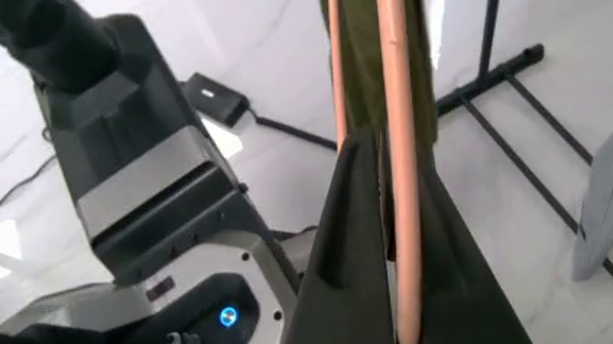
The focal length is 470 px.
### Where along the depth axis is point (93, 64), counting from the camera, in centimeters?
Approximately 51.9 cm.

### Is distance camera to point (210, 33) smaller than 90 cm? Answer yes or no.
no

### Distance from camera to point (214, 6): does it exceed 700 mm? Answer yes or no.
yes

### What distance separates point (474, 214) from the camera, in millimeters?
Approximately 1107 mm.

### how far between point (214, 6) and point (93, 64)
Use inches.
About 46.4 in.

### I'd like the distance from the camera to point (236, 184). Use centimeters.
47.9 cm.

